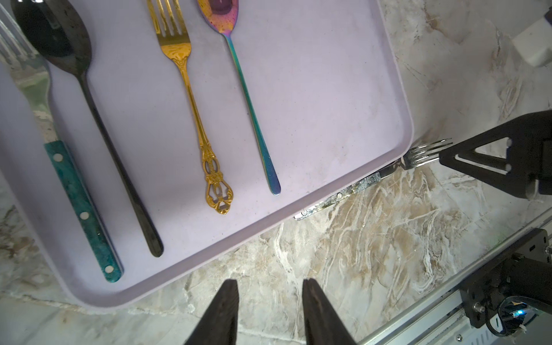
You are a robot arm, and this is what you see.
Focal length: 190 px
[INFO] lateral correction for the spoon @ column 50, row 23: left
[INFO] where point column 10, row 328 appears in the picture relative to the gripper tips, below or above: below
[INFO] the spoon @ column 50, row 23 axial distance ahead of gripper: 10.8 centimetres
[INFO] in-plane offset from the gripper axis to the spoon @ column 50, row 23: left: 15.9 centimetres, up: 11.8 centimetres
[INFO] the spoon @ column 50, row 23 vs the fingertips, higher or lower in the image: higher
